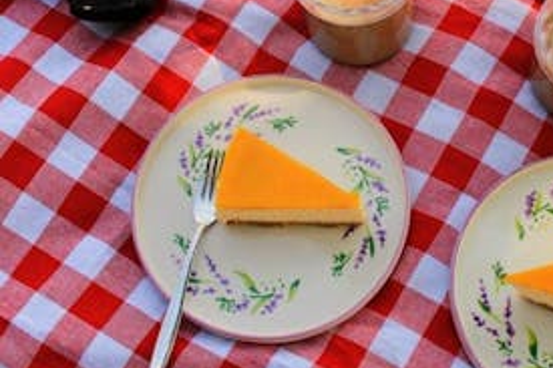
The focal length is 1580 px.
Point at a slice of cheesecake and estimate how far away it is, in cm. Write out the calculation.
Location: (278, 188)
Endpoints: (222, 169), (362, 216)
Size in pixels = sqrt((362 - 222)**2 + (216 - 169)**2) = 148 px
Actual size ~ 10.4 cm
Depth = focal length * actual size / size in pixels = 1580 * 10.4 / 148 = 111.0 cm
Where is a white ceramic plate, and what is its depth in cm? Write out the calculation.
Location: (280, 254)
Endpoints: (141, 260), (401, 165)
Size in pixels = sqrt((401 - 141)**2 + (260 - 165)**2) = 277 px
Actual size ~ 19.7 cm
Depth = focal length * actual size / size in pixels = 1580 * 19.7 / 277 = 112.4 cm
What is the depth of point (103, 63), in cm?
120.1
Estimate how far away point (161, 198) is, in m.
1.141
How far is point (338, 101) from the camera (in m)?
1.169
